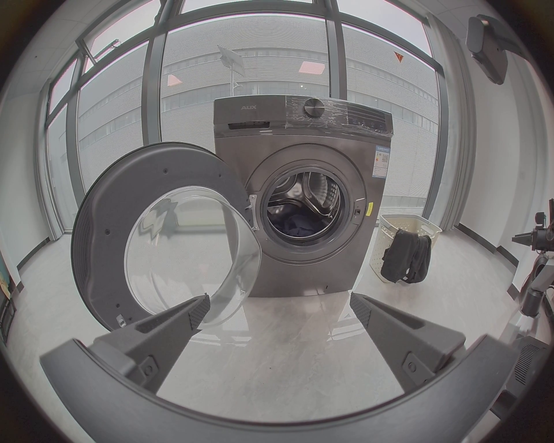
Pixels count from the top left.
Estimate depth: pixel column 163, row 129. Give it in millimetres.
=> The camera is 944 mm from pixel column 163, row 129.
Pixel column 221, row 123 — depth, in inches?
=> Approximately 14.4 in.
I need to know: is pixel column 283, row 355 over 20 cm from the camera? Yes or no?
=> Yes.
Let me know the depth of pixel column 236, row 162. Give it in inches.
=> Pixel column 236, row 162 sits about 16.9 in away.
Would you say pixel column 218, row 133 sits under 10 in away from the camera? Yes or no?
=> No.
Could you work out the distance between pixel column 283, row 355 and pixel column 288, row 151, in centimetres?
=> It comes to 72.1 cm.
